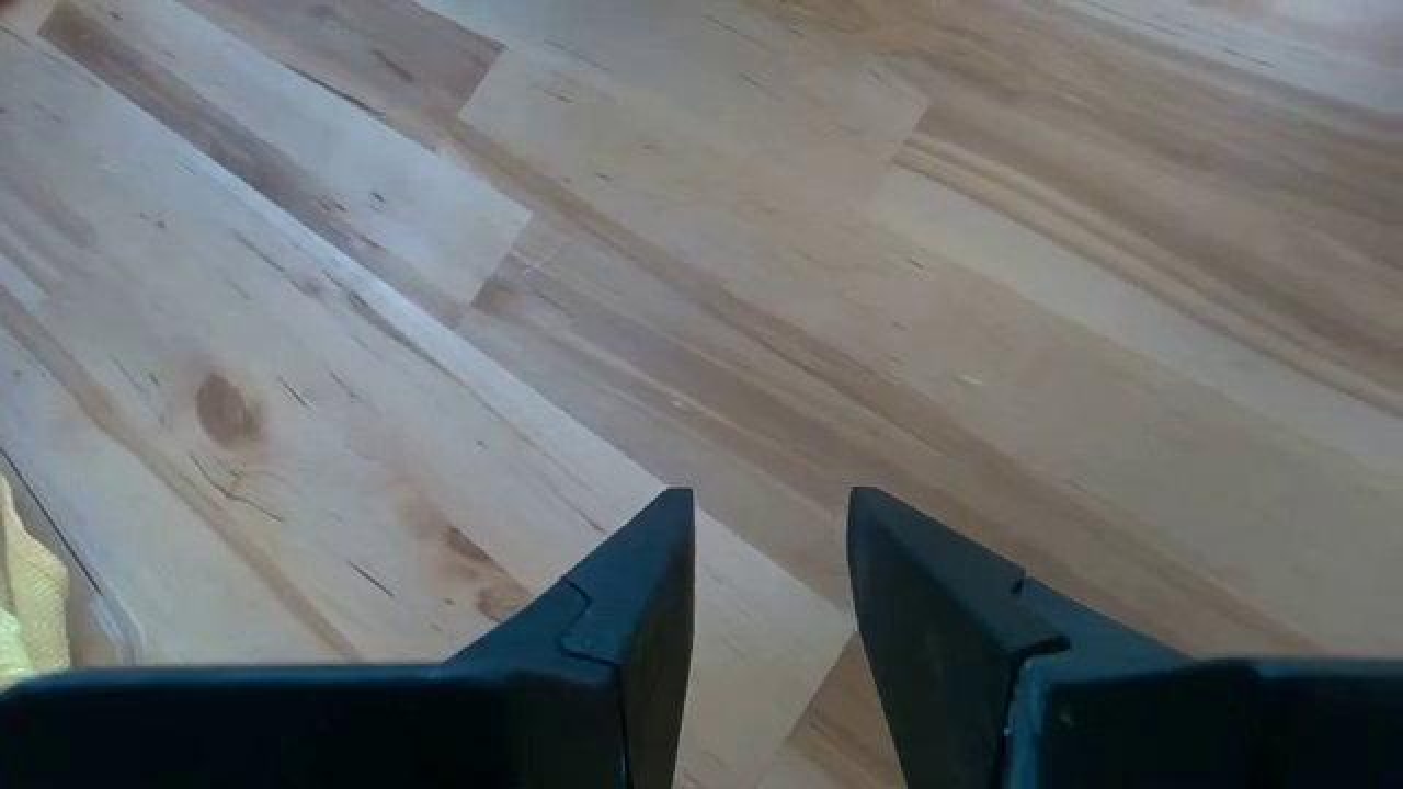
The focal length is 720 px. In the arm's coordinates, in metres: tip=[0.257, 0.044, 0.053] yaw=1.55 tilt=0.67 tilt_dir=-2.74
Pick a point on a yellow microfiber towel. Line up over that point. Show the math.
Yellow microfiber towel: pixel (31, 573)
Spot straight below the gripper: (845, 539)
Error right in the picture ≈ -0.261 m
Error up in the picture ≈ -0.009 m
Picture right, in the arm's axes = (cos(yaw), sin(yaw)) = (cos(1.55), sin(1.55)) = (0.021, 1.000)
Picture up, in the arm's axes = (-sin(yaw), cos(yaw)) = (-1.000, 0.021)
Move = error right · picture right + error up · picture up = -0.261 · (0.021, 1.000) + (-0.009) · (-1.000, 0.021) = (0.004, -0.261) m
Target = tip + move = (0.257, 0.044) + (0.004, -0.261) = (0.261, -0.217) m
Length of the move = √(0.004² + (-0.261)²) = 0.261 m
Lined up before the move (within 0.02 m)? 0.261 ≥ 0.02, so no
